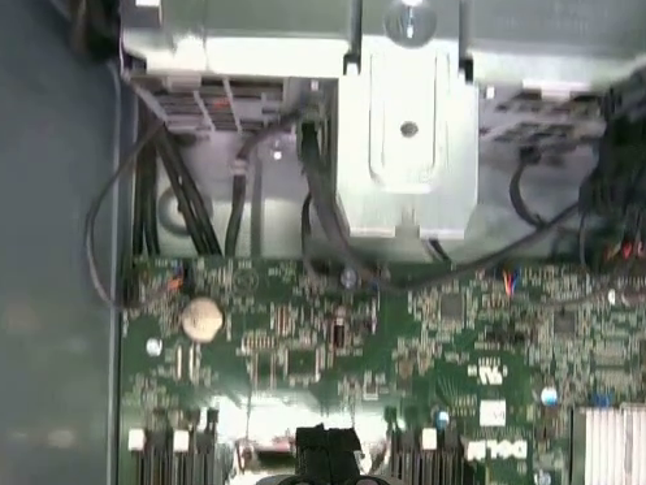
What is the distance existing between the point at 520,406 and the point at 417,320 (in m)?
0.069

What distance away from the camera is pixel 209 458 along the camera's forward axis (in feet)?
0.809

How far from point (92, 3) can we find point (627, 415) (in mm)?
295

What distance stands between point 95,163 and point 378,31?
12.7cm

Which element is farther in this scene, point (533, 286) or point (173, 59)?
point (533, 286)

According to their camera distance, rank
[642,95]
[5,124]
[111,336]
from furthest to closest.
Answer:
[111,336]
[642,95]
[5,124]

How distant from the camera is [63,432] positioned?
185 mm

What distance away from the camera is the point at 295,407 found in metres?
0.253

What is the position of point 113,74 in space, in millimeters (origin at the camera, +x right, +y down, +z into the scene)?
(-97, -78, 234)

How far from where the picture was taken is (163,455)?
0.243 metres

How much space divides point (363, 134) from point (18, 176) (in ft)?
0.353

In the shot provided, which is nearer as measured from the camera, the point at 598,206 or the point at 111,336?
the point at 598,206

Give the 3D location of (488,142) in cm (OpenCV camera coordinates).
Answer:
(8.5, -5.2, 27.0)

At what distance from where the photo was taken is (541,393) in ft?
0.860

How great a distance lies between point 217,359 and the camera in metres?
0.250

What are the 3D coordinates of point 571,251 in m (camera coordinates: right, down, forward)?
(0.132, 0.005, 0.280)

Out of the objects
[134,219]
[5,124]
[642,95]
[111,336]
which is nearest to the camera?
[5,124]

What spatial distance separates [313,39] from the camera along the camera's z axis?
0.175 meters

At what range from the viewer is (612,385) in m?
0.267

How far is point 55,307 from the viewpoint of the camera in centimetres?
17.5

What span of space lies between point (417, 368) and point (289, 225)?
0.320ft

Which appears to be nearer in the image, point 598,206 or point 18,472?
point 18,472

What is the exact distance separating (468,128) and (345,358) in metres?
0.130
